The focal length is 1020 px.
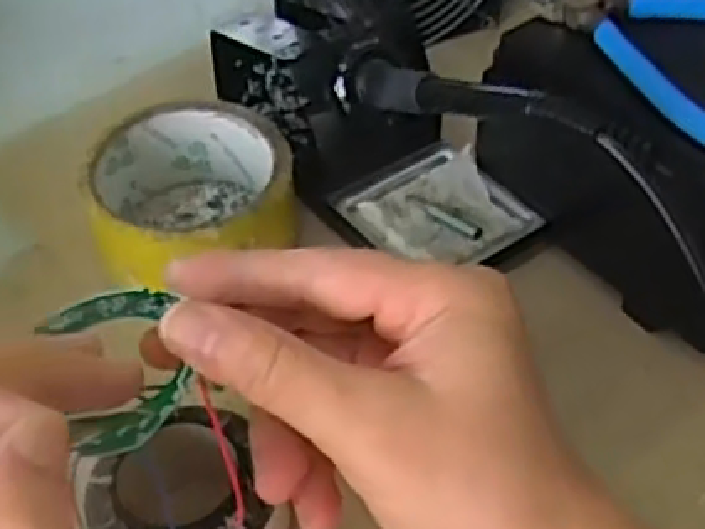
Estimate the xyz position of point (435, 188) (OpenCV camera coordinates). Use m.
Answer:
(0.038, -0.034, 0.461)

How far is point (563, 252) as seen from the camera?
44.6 cm

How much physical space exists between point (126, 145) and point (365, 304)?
192mm

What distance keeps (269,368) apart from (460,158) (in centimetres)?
21.6

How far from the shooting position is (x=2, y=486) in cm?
23.5

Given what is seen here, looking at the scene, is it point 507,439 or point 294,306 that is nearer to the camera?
point 507,439

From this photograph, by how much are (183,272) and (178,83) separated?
0.241 m

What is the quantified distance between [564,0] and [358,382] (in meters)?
0.218

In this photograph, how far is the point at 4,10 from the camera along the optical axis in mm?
638

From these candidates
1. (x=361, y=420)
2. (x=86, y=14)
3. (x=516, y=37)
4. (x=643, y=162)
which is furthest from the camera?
(x=86, y=14)

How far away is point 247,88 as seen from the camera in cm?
51.3

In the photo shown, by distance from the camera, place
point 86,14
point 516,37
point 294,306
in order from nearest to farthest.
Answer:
1. point 294,306
2. point 516,37
3. point 86,14

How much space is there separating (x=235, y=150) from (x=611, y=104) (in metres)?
0.173

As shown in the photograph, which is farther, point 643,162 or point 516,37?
point 516,37

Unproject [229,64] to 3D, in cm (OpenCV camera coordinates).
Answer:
(-5.8, -9.6, 49.7)

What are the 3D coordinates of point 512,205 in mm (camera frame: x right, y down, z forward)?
(72, -26, 451)

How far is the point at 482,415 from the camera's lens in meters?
0.276

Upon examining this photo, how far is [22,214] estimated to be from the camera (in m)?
0.483

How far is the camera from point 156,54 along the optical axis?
553 millimetres

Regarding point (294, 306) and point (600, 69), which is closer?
point (294, 306)

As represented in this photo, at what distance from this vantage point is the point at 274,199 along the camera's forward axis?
42.4 cm

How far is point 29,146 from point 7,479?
0.308 m

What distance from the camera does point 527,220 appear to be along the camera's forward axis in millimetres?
443
